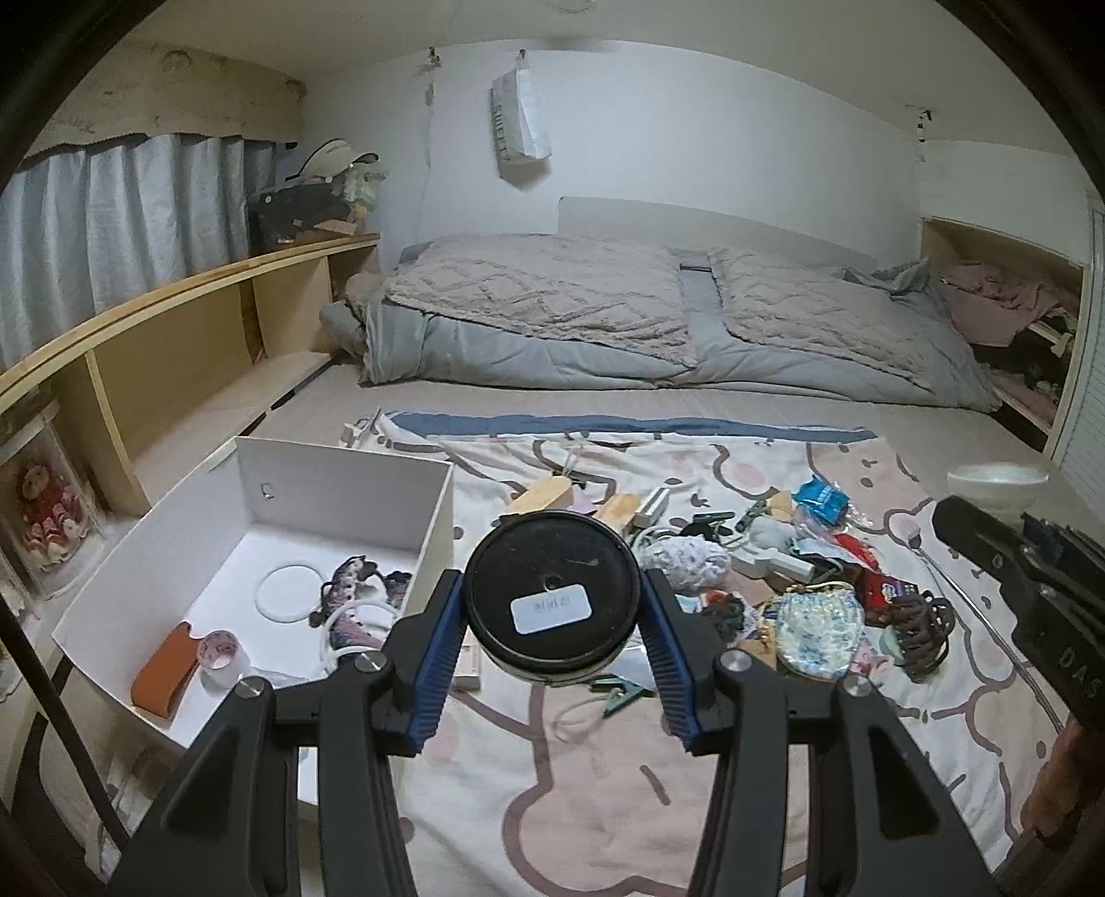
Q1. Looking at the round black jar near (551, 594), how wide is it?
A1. Around 45 millimeters.

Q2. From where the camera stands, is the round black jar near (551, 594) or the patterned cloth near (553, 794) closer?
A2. The round black jar.

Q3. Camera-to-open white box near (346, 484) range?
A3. Around 386 millimeters.

